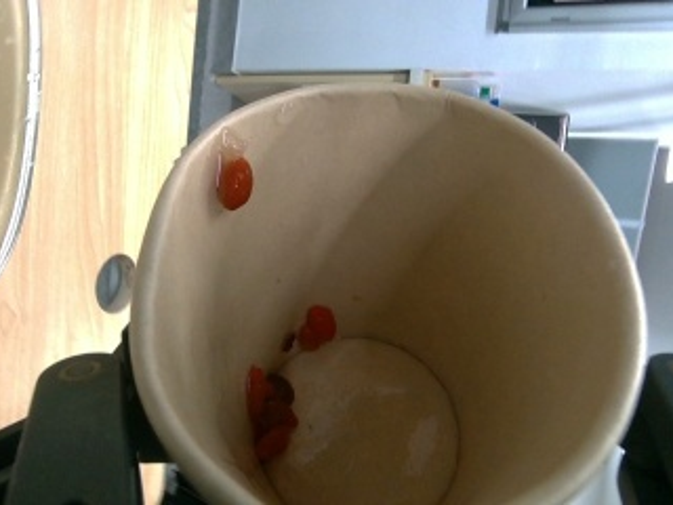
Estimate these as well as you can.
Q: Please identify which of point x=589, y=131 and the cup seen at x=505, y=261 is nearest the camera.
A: The cup seen at x=505, y=261
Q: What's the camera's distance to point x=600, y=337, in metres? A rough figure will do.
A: ~0.07 m
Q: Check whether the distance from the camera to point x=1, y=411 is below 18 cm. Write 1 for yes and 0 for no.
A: 0
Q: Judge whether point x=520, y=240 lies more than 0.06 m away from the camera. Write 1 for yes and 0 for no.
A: 1
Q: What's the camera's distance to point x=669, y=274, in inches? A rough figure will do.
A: ~77 in
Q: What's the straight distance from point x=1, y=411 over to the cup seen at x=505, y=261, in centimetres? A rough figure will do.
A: ~32 cm
